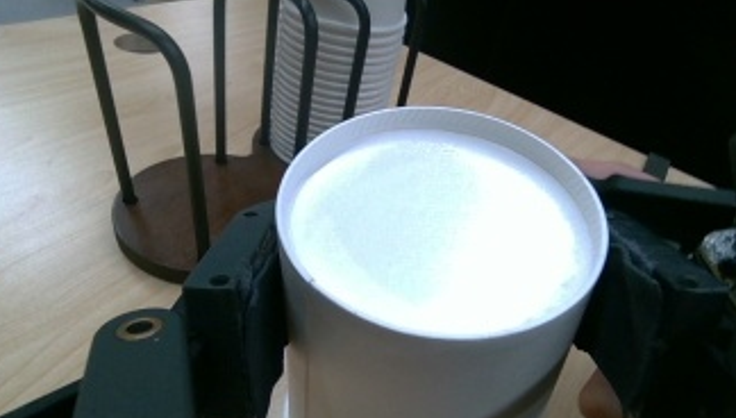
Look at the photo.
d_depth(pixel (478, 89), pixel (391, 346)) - 44.9 centimetres
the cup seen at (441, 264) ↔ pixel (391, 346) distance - 1.8 centimetres
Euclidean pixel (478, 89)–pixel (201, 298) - 48.8 centimetres
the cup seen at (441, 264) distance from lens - 8.3 centimetres
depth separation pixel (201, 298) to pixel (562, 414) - 15.2 centimetres
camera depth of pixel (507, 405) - 8.1 centimetres
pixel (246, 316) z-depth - 7.7 centimetres
